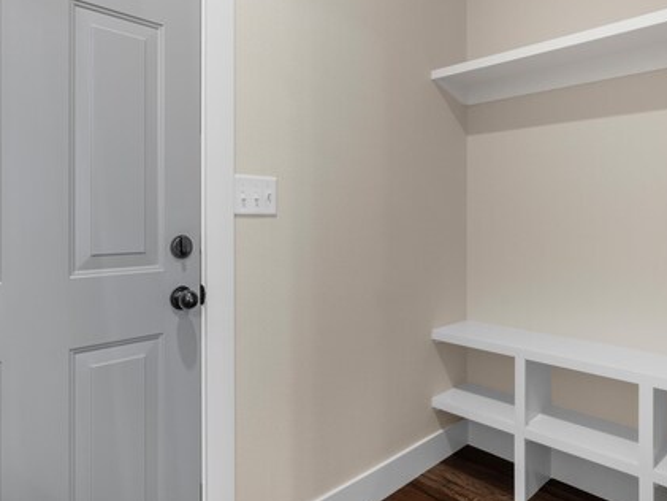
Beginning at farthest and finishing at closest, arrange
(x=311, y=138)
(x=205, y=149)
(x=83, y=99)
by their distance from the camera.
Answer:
1. (x=311, y=138)
2. (x=205, y=149)
3. (x=83, y=99)

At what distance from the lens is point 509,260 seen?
2248 mm

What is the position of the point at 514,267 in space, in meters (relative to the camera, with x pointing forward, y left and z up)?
(2.23, -0.81, -0.07)

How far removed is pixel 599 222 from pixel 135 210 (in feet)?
5.69

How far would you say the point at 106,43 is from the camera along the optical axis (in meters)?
1.15

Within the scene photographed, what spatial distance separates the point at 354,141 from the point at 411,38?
22.9 inches

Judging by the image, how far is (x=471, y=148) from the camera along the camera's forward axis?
2334 mm

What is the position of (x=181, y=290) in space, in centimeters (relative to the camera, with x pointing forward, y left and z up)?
(133, 41, -11)

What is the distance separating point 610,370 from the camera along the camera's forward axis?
1698 mm

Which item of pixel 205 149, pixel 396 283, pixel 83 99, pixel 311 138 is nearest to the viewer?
pixel 83 99

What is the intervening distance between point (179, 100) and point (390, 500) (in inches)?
65.0

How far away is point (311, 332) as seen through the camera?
169 centimetres

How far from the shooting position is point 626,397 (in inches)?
77.1

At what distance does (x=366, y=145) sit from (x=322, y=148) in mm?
237

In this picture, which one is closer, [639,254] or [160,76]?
[160,76]

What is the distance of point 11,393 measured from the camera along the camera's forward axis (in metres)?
1.07

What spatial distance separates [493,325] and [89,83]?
191cm

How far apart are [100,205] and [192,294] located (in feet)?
1.10

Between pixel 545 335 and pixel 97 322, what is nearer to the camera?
pixel 97 322

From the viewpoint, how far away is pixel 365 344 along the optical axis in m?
1.89

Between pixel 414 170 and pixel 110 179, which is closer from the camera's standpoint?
pixel 110 179

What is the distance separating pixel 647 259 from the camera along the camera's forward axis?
1872 millimetres

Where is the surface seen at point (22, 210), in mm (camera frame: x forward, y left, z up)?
(1053, 681, 90)
